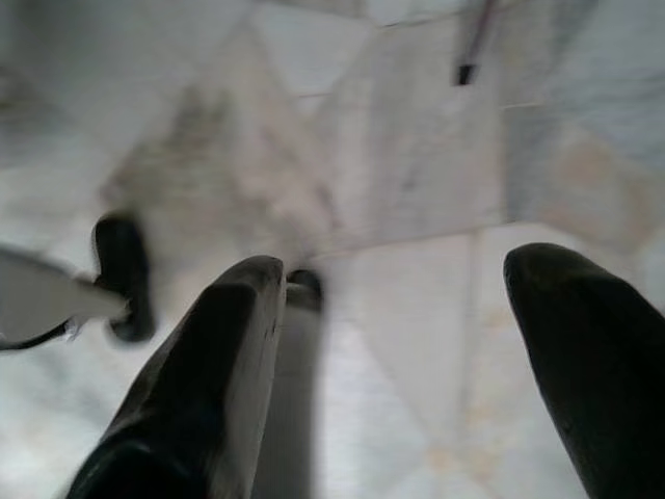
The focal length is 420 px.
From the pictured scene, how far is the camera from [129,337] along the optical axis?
576 millimetres

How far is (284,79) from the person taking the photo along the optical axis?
543mm

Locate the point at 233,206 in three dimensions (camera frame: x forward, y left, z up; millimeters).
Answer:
(573, 137, 54)

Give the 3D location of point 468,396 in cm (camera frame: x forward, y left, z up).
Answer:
(60.4, -19.4, -21.7)

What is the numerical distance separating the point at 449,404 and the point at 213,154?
485 millimetres

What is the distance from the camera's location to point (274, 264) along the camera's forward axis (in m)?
0.12

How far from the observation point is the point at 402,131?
21.71 inches

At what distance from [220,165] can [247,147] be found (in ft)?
0.15

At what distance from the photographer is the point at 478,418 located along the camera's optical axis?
0.61m

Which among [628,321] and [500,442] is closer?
[628,321]

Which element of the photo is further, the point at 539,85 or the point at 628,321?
the point at 539,85

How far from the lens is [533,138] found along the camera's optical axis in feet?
1.79

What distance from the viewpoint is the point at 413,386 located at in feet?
1.98

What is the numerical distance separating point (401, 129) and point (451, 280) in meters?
0.21

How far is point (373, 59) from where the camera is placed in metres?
0.54

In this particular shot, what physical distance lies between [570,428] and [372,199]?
50.3cm

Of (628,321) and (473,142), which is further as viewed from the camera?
(473,142)

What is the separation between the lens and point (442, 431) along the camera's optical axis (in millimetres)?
618

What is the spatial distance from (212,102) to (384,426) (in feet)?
1.70

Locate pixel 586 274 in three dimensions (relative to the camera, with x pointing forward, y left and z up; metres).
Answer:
(0.077, -0.046, -0.005)

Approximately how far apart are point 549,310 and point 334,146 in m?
0.50
